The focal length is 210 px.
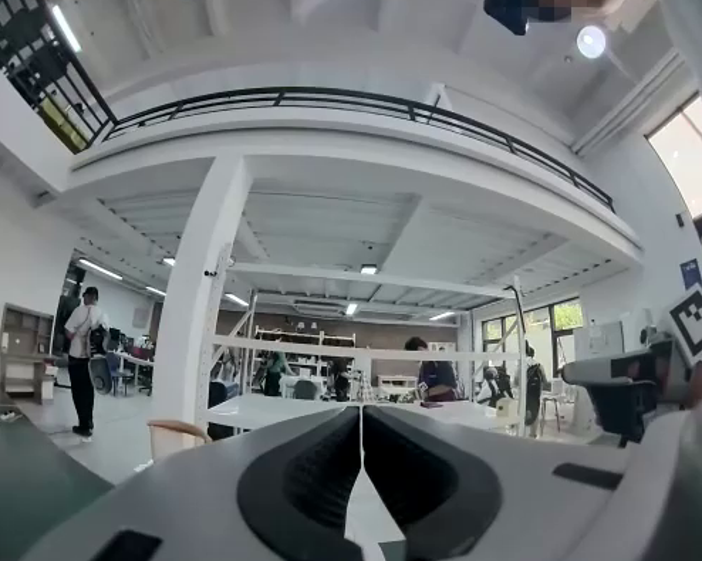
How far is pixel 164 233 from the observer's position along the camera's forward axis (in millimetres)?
2738

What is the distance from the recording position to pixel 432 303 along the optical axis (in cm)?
175.6

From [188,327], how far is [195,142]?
4.739 feet

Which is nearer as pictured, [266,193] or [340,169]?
[340,169]

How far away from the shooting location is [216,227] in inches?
44.74

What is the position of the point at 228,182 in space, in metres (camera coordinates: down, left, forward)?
(-0.640, 0.782, 1.234)

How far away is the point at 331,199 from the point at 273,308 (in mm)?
4307

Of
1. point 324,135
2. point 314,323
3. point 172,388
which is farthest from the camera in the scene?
point 314,323

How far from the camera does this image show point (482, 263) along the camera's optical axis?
3202mm

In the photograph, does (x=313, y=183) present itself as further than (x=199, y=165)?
Yes

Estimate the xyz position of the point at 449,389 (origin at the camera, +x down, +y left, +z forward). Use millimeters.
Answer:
(1034, -945, 1764)

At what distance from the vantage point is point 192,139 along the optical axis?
4.474ft

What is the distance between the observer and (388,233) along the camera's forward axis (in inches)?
106.06

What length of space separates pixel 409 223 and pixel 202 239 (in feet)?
5.897

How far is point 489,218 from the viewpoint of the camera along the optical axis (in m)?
2.164

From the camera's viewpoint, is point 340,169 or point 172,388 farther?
point 340,169

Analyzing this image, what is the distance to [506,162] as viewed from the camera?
145.5 cm

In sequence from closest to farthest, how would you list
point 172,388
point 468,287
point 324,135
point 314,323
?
point 172,388, point 468,287, point 324,135, point 314,323

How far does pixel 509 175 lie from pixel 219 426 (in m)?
3.255

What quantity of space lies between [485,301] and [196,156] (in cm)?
248.6

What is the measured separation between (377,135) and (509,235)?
2113mm

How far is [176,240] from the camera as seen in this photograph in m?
2.956

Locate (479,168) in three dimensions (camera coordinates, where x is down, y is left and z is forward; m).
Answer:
(-0.935, -1.023, 1.498)
